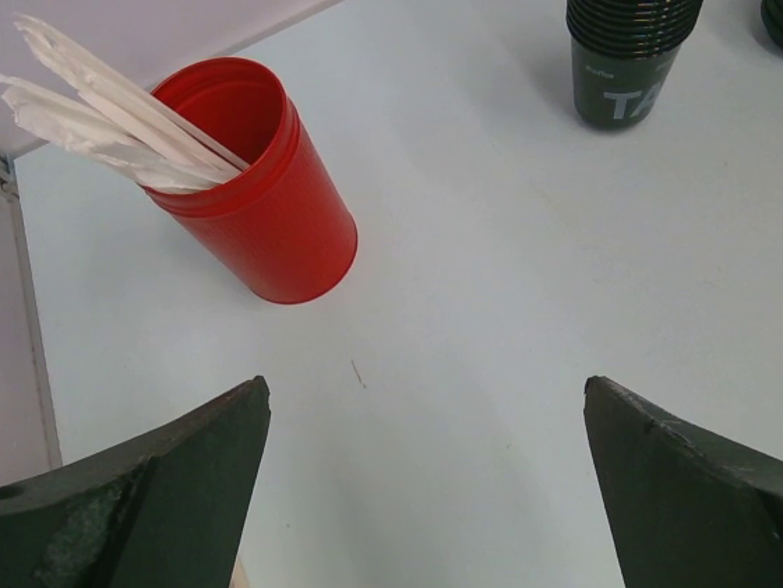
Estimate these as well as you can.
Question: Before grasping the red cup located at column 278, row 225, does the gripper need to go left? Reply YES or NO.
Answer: YES

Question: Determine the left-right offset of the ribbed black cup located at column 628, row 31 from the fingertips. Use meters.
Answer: My estimate is 0.132 meters to the right.

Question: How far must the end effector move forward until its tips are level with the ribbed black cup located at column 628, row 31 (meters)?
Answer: Around 0.290 meters forward.

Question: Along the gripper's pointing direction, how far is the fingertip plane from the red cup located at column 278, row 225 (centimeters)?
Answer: Roughly 19.3 centimeters.

